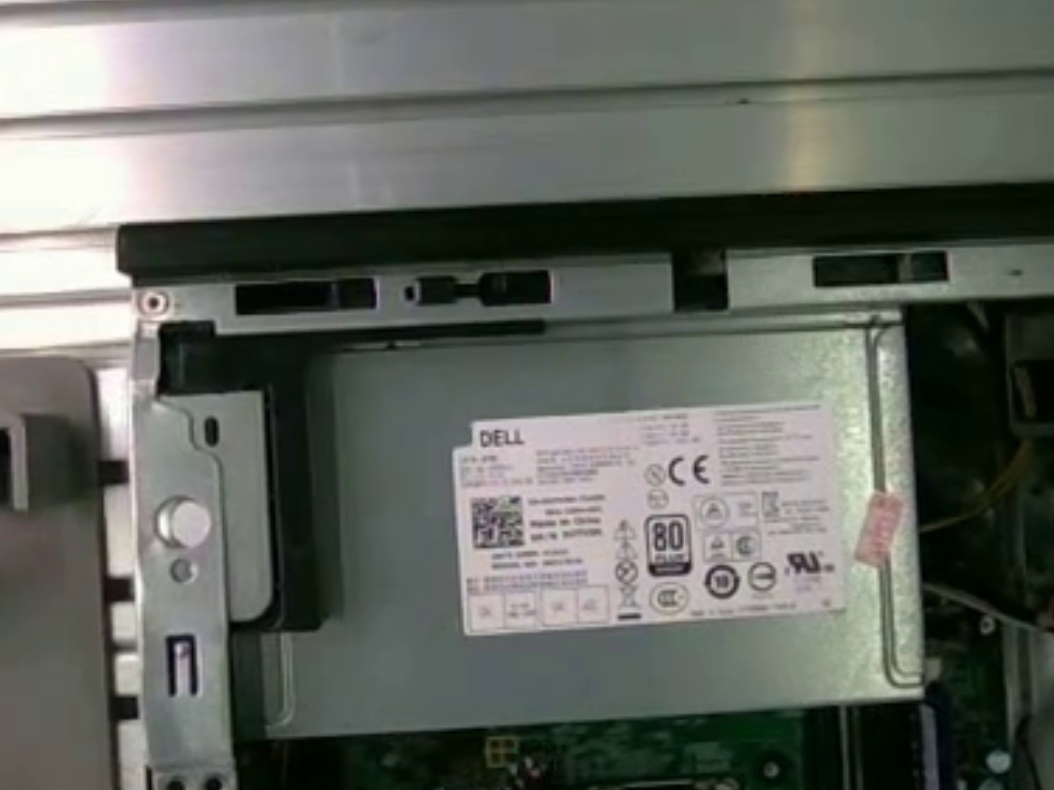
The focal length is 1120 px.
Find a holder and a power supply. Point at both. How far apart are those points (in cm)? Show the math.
Holder: at (29, 555), depth: about 37.1 cm
Power supply: at (602, 527), depth: about 22.2 cm
Gap across the image: about 16.9 cm
Depth gap = 37.1 - 22.2 = 14.9 cm
Straight-line distance = sqrt(gap across the image^2 + depth gap^2) = sqrt(16.9^2 + 14.9^2) = 22.5 cm
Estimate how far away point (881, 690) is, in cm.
22.2
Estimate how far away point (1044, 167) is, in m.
0.39
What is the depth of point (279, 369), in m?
0.21
